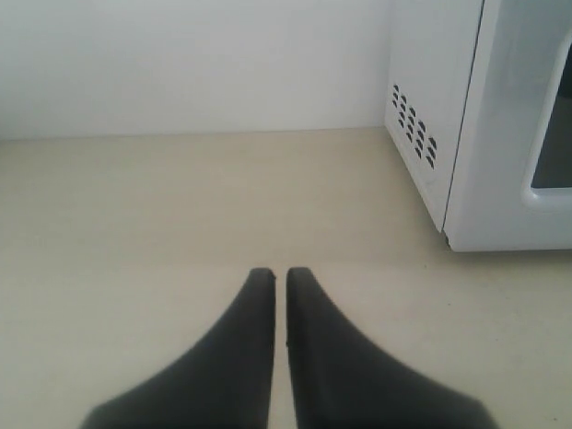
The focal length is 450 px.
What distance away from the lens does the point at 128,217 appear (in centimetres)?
49.6

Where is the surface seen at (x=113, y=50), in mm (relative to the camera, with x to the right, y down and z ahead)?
(-224, -214, 585)

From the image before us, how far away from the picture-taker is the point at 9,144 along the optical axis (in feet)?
2.223

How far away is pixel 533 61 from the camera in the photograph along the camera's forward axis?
11.50 inches

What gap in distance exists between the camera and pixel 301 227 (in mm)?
466

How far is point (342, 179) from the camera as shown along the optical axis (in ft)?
1.790

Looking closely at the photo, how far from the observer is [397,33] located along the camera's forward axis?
0.540 meters

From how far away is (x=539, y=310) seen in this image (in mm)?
352

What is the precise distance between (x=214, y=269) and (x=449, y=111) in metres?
0.249

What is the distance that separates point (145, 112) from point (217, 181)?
177 mm

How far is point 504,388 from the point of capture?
30.1 centimetres

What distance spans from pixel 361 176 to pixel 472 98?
0.220 metres

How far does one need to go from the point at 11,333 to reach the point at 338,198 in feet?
1.085

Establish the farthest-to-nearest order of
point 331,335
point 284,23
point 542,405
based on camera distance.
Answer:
point 284,23
point 542,405
point 331,335

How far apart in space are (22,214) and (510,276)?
498 millimetres

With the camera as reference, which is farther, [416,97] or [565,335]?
[416,97]

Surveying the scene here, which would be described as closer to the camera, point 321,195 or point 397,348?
point 397,348

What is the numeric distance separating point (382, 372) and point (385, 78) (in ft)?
1.943

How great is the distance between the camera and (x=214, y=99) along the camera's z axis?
62.6cm

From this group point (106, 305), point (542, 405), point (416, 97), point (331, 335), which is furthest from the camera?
point (416, 97)

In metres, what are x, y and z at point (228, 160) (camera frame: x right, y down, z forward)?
(-0.076, -0.072, 0.597)

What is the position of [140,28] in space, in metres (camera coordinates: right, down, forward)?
(-0.184, -0.236, 0.568)
